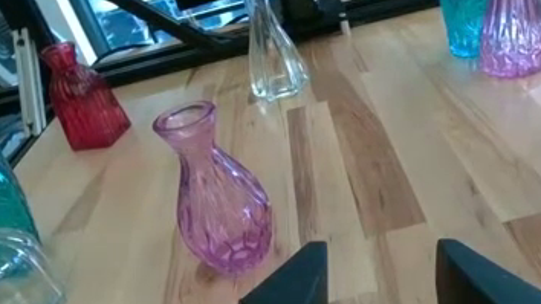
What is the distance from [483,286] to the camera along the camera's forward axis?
7.5 centimetres

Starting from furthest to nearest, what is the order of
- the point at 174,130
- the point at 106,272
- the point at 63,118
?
the point at 63,118
the point at 106,272
the point at 174,130

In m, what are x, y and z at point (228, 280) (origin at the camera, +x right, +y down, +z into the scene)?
(-0.027, 0.086, 0.334)

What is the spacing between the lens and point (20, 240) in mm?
356

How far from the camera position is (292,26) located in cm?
71.5

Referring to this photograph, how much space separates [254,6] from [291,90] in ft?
0.326

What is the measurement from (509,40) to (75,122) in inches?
18.17

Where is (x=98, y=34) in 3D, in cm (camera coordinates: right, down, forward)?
(-111.4, -77.1, 347.3)

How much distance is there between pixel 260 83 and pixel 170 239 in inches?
9.69

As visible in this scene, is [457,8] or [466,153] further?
[457,8]

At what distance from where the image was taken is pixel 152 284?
354 mm

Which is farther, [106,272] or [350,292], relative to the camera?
[106,272]

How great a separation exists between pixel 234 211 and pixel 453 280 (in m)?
0.234

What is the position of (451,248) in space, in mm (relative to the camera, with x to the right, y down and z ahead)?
(36, 19, 93)

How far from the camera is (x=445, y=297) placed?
9.0cm

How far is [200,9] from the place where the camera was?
1086 mm

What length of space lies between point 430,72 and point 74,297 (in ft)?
1.292

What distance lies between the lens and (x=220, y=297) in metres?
0.322

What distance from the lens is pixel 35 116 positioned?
0.694 m

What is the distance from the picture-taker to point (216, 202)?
30.9 centimetres

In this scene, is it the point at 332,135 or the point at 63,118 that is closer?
the point at 332,135

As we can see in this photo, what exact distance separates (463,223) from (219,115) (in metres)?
0.330

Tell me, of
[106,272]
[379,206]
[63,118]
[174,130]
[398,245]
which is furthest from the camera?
[63,118]
